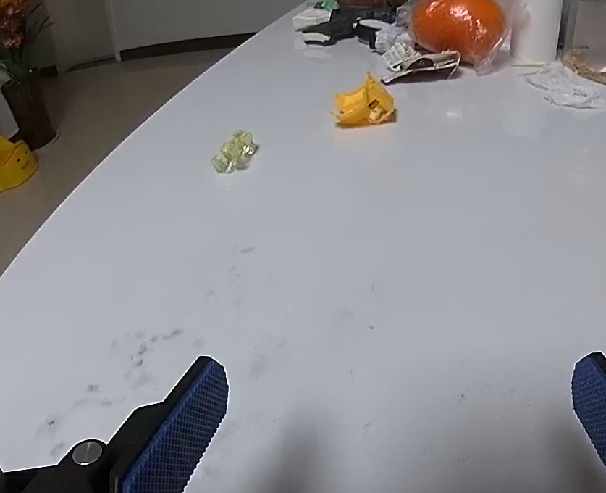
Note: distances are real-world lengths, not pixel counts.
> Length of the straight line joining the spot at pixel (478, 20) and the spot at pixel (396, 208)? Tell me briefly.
Just about 27.2 cm.
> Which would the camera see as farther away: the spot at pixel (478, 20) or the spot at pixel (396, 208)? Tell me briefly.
Farther: the spot at pixel (478, 20)
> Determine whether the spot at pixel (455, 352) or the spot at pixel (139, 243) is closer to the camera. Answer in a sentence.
That's the spot at pixel (455, 352).
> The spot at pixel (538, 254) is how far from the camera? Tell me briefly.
Maybe 21.0 cm.
